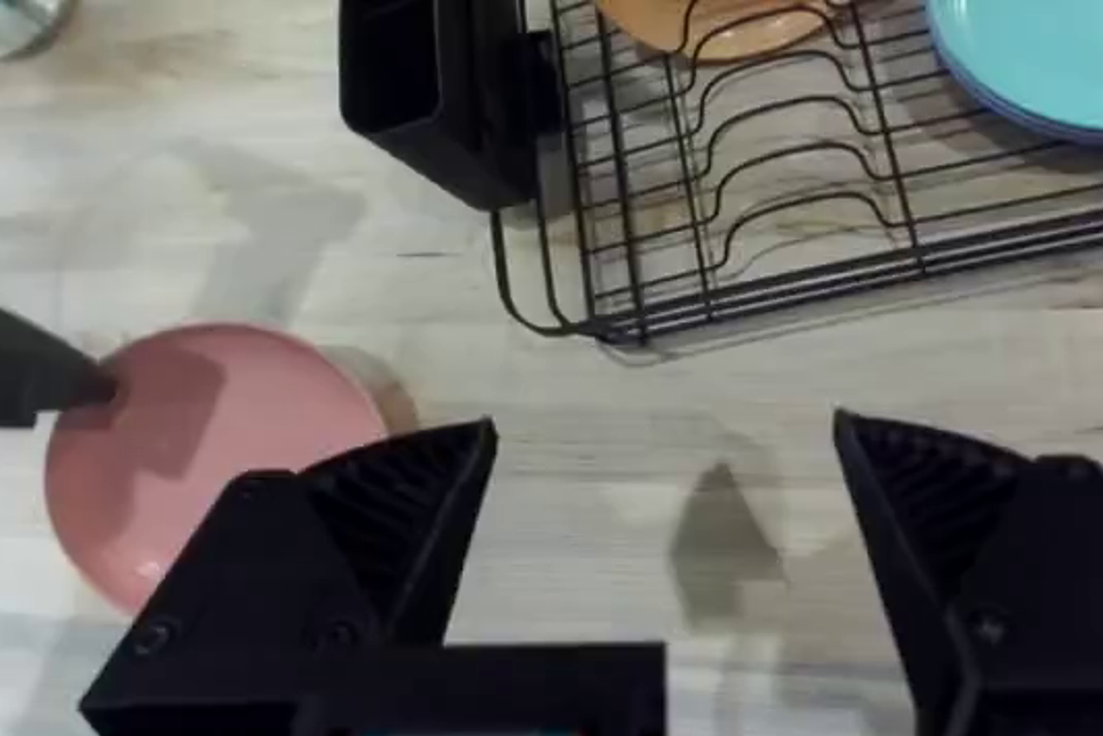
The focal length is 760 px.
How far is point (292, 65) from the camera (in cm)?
52.8
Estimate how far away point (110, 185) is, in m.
0.541
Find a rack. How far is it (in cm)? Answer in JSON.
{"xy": [852, 189], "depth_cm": 41.2}
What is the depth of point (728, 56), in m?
0.438
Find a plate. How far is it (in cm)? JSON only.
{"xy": [193, 443], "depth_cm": 41.7}
